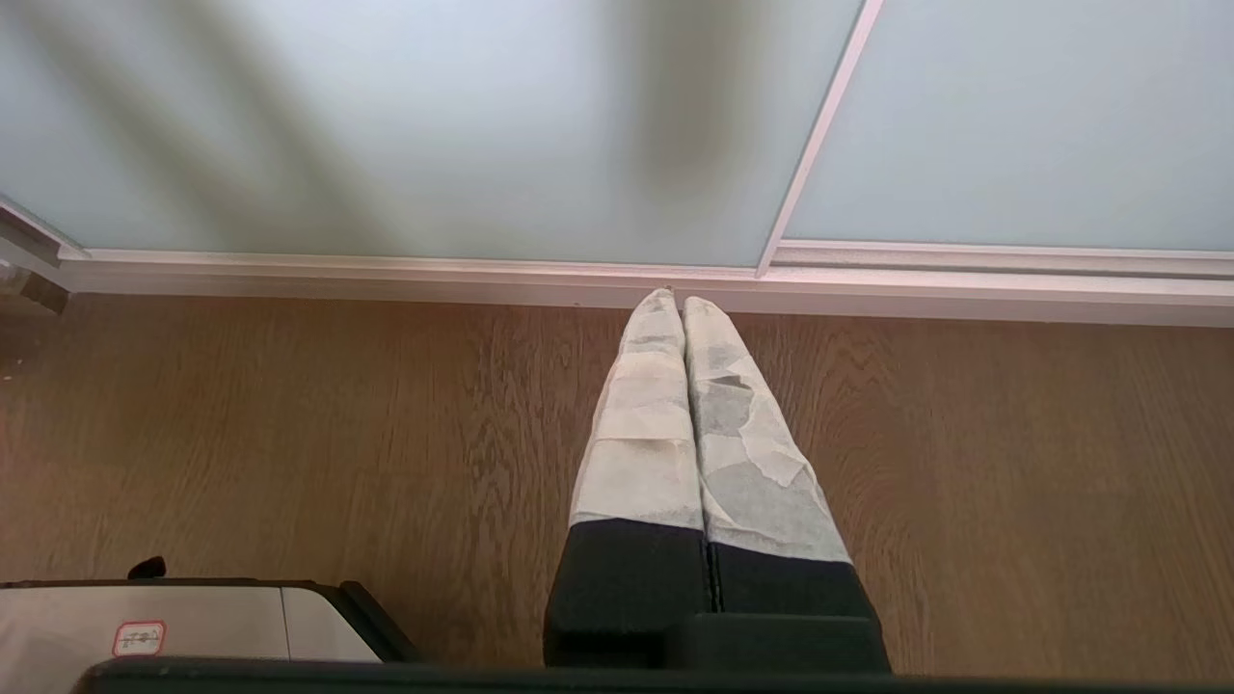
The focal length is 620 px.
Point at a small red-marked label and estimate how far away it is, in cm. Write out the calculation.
Location: (139, 634)
Endpoints: (114, 639), (164, 637)
Apparent span = √((164 - 114)² + (639 - 637)²) = 50 px
True span ≈ 3.4 cm
Distance = focal length × true span / apparent span = 620 × 3.4 / 50 = 42.2 cm
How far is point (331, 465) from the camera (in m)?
0.72
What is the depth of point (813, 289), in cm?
75.0
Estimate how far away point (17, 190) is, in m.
0.63
